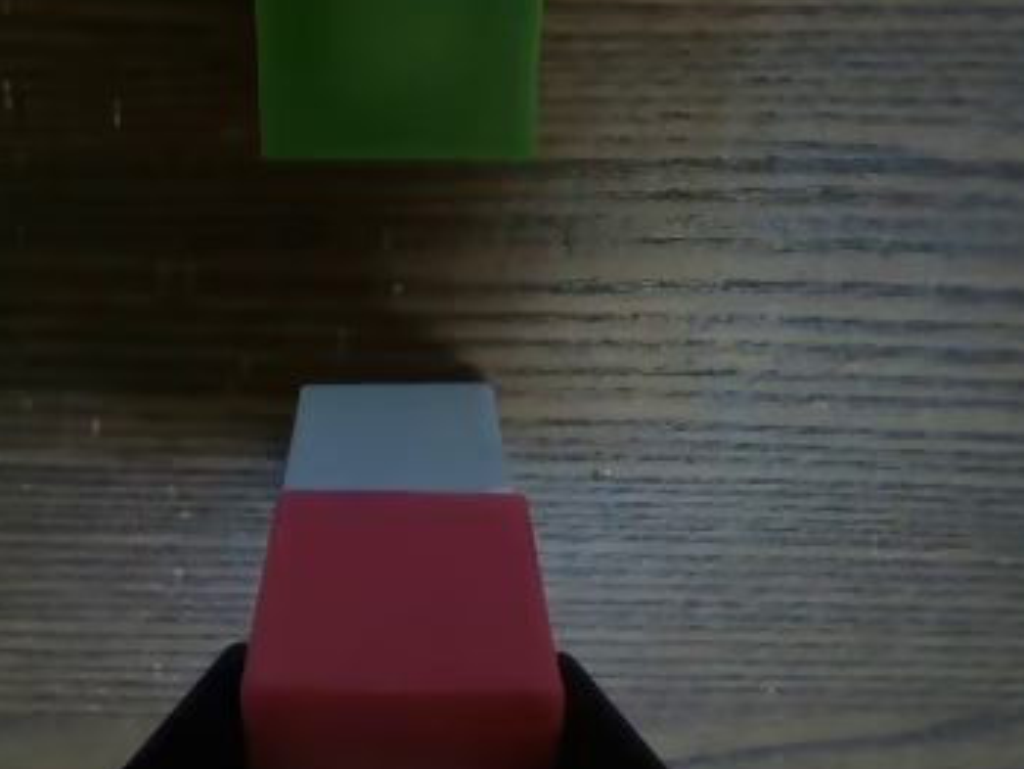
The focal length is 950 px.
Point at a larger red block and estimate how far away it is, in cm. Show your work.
Location: (403, 691)
Edges: (245, 684), (561, 689)
Size in the image = √((561 − 245)² + (689 − 684)²) = 316 px
Real size ≈ 2.5 cm
Depth = focal length × real size / size in the image = 950 × 2.5 / 316 = 7.5 cm
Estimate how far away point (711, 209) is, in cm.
11.9
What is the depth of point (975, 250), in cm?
12.1
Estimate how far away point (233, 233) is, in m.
0.12
